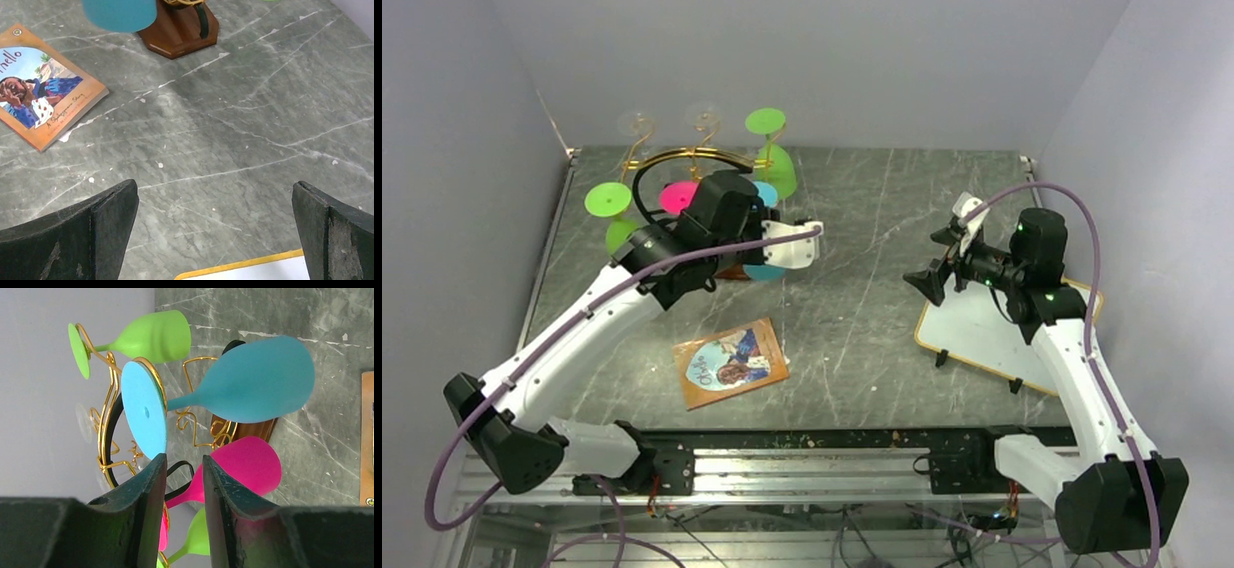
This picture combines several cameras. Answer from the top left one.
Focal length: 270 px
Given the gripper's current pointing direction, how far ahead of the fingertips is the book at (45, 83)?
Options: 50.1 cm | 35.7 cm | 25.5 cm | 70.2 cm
25.5 cm

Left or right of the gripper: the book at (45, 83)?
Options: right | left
left

